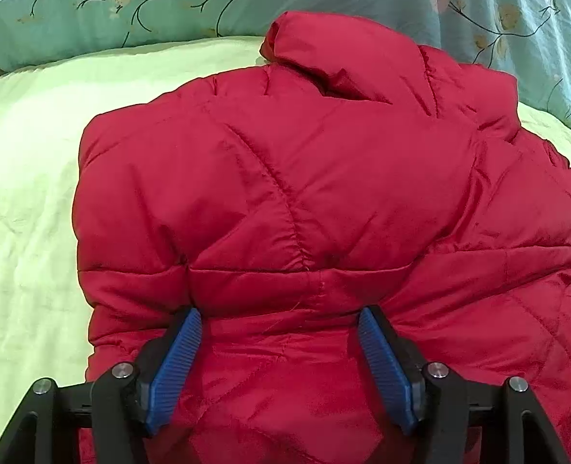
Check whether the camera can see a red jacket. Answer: Yes.
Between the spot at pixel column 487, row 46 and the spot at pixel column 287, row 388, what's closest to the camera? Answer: spot at pixel column 287, row 388
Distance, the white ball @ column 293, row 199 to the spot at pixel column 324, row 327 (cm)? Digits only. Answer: White ball not found.
